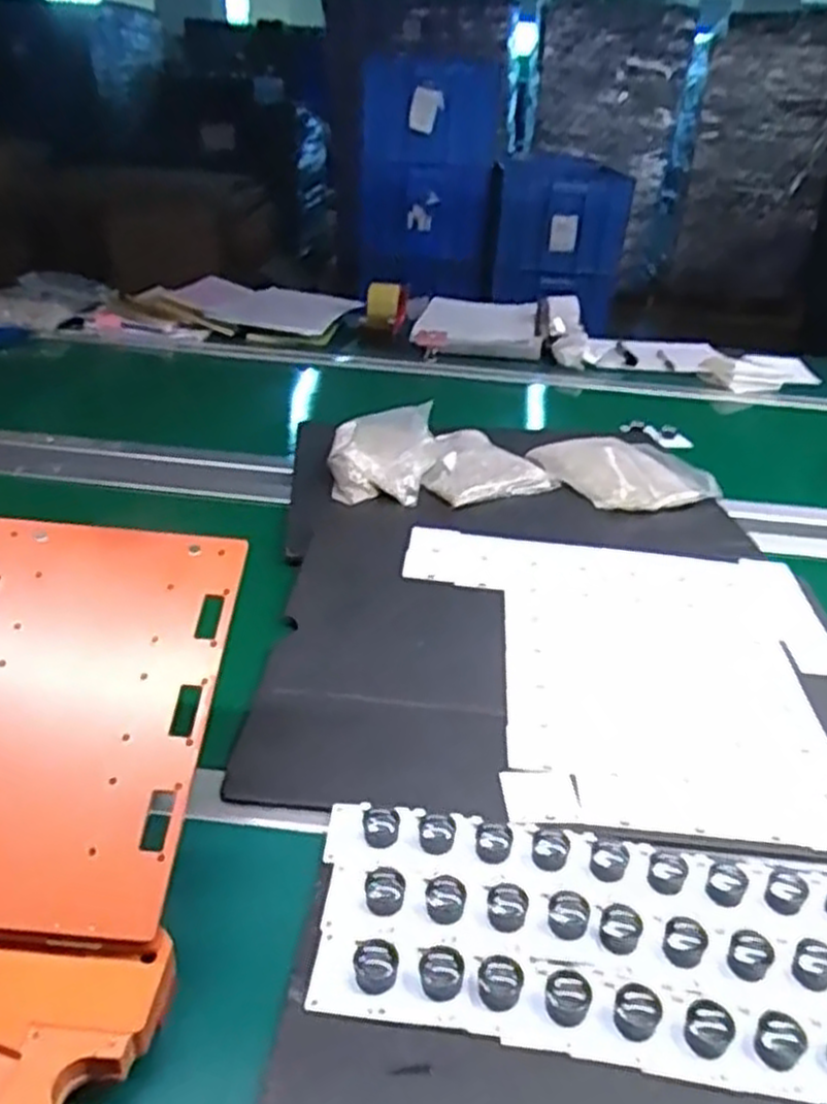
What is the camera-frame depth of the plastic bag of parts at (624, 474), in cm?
97.4
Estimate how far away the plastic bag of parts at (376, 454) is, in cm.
94.4
